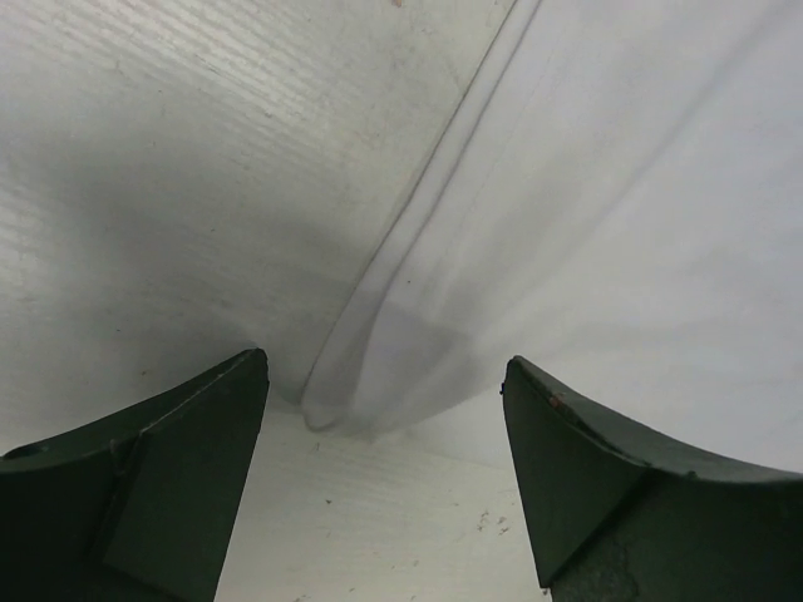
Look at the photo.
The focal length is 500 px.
Operator: fingertips—the white cloth at (609,238) distance? (Unit: inches) Round it.
Robot: around 4 in
